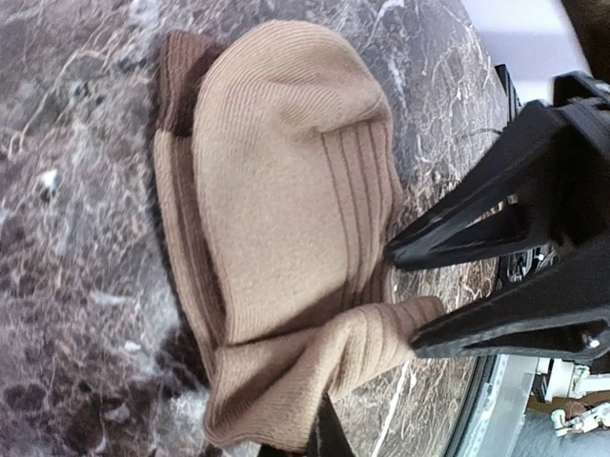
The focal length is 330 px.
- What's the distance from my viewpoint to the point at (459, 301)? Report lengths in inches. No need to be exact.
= 8
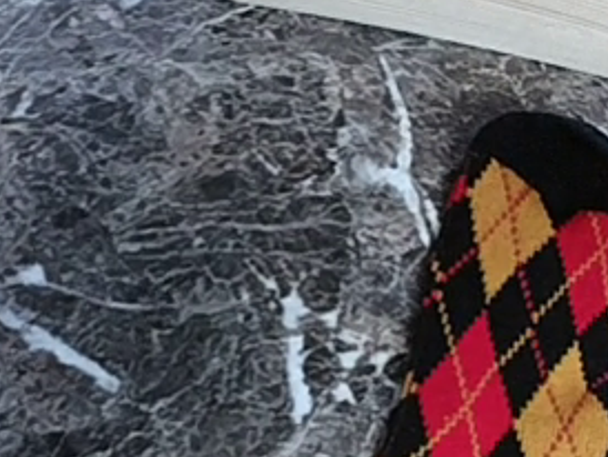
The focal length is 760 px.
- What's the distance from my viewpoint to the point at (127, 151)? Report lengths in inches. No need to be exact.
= 9
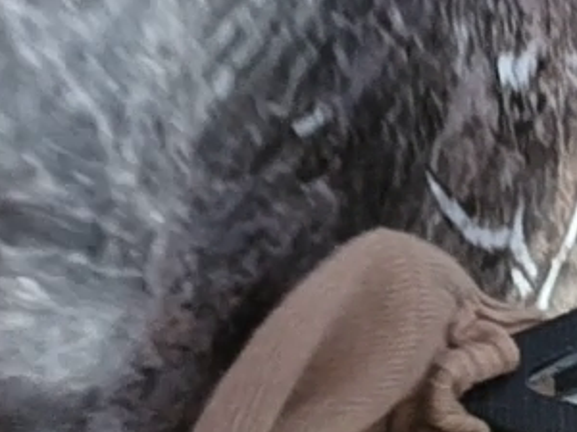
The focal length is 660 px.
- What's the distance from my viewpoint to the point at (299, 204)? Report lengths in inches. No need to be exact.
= 4
